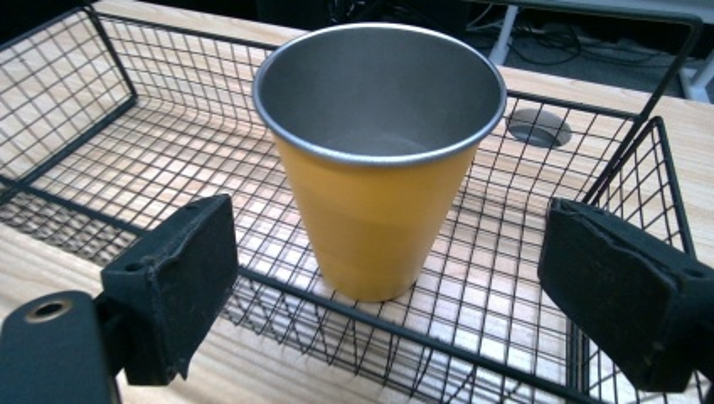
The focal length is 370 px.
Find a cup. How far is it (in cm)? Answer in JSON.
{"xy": [379, 96], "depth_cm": 17.3}
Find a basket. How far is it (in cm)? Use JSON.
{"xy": [135, 132], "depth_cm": 29.3}
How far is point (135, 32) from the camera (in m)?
0.412
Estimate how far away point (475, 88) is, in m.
0.140
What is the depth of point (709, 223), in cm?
22.6
